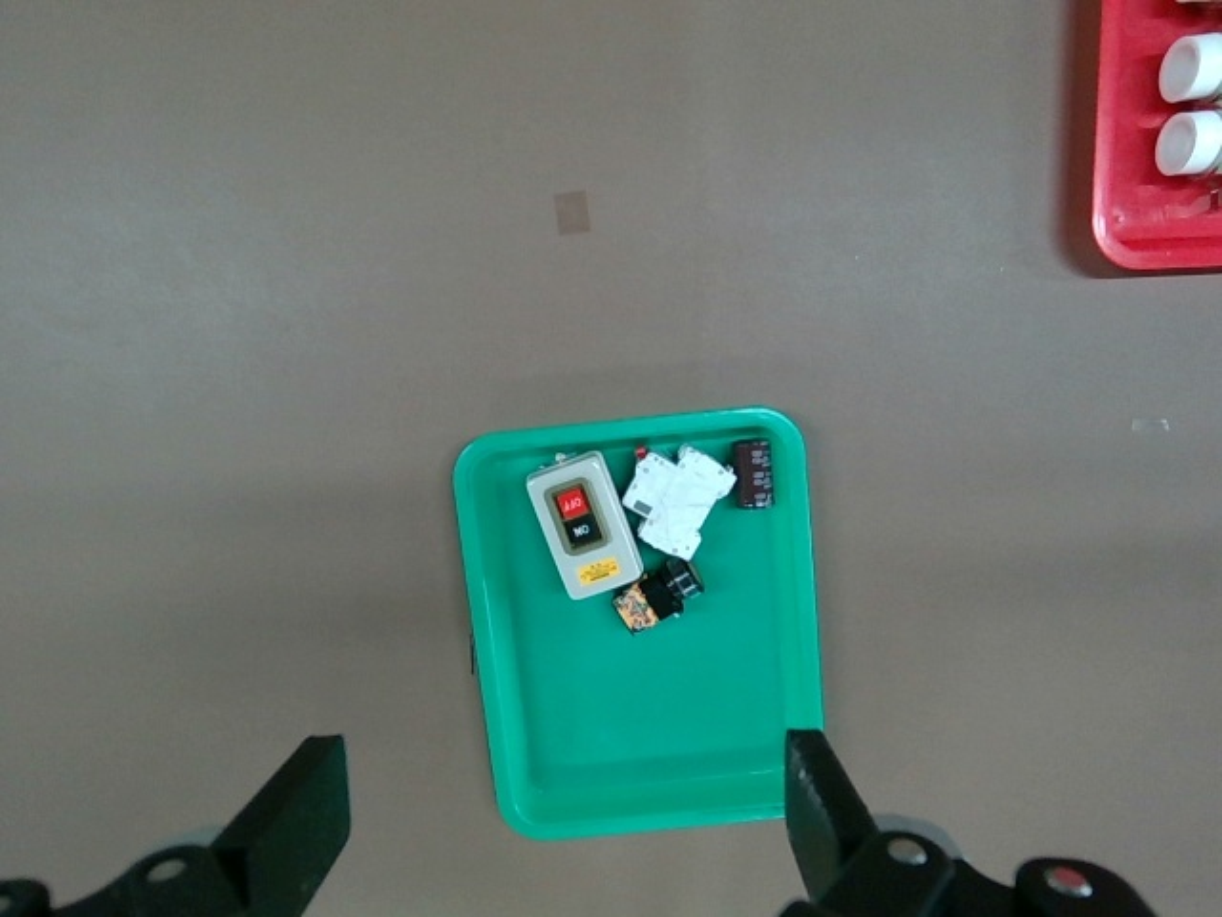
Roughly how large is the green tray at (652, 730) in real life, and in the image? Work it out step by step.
Real size ≈ 32.9 cm
Edge pixels: (625, 421), (664, 828)
Apparent size = √((664 − 625)² + (828 − 421)²) = 409 px
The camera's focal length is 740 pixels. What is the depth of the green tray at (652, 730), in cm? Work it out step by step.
Distance = focal length × real size / apparent size = 740 × 32.9 / 409 = 59.5 cm
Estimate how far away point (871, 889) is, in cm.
9.5
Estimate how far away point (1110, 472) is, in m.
0.580
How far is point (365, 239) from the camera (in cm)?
55.4
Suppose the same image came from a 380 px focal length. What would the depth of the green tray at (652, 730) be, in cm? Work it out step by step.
Distance = focal length × real size / apparent size = 380 × 32.9 / 409 = 30.6 cm
